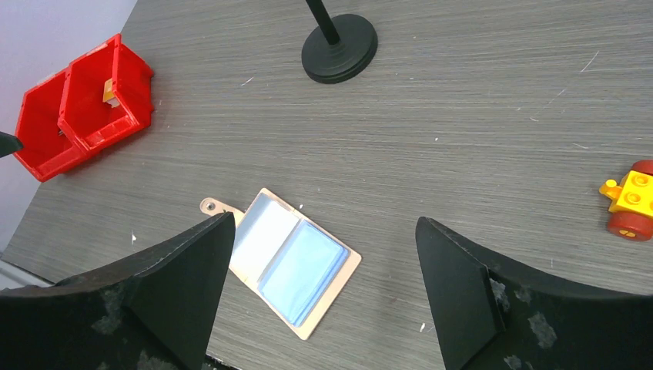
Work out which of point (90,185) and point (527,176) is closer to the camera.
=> point (527,176)
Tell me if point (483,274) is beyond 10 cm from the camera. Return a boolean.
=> false
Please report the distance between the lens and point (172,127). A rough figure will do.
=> about 55 cm
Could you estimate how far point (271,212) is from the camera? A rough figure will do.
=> about 39 cm
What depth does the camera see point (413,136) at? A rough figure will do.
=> about 38 cm
